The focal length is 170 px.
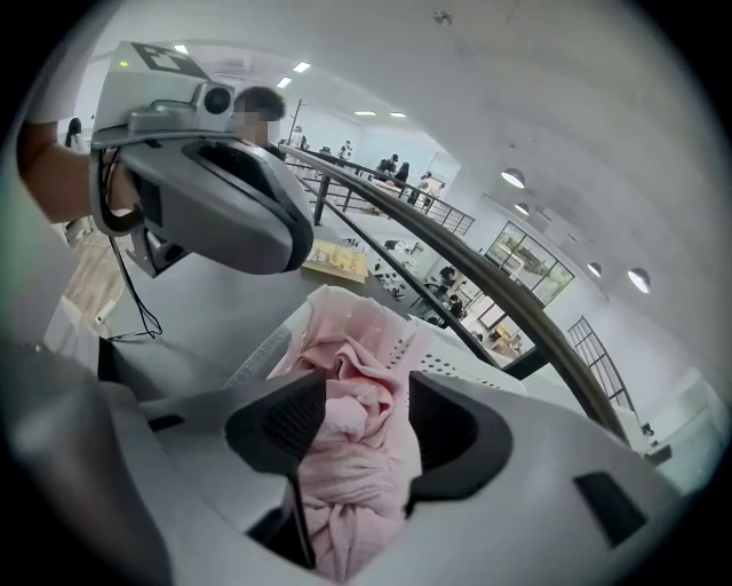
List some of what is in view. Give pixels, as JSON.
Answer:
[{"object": "basket wall", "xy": [458, 365]}]

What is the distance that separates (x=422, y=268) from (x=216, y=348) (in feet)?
25.416

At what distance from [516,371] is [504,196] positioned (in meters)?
6.813

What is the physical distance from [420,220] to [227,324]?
64.9 cm

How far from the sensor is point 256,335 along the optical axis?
32.8cm

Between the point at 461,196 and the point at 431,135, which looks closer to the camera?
the point at 431,135

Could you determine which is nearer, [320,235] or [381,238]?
[320,235]

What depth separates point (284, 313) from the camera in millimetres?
396

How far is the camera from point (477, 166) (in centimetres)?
368.0

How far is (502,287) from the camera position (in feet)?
1.348

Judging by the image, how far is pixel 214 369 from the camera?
0.243 m

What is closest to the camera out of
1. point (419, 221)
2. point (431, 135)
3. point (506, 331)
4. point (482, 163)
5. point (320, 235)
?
point (419, 221)

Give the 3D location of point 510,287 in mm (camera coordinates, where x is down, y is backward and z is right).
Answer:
(-3, -398, 402)

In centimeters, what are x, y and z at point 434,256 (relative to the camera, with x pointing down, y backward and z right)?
(-139.3, -714.0, 293.9)

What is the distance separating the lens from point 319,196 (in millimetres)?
1098

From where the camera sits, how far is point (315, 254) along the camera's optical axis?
0.564 m

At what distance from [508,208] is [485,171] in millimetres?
1762

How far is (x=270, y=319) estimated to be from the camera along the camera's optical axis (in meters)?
0.368
